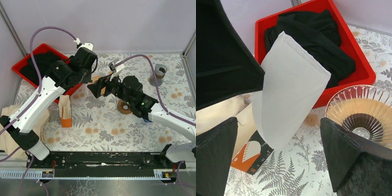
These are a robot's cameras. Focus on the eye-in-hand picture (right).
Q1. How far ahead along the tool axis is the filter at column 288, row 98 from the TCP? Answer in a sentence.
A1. The forward offset of the filter at column 288, row 98 from the gripper's fingertips along the gripper's axis is 1.8 centimeters.

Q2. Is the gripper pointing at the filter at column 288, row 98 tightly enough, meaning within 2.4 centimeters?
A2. Yes.

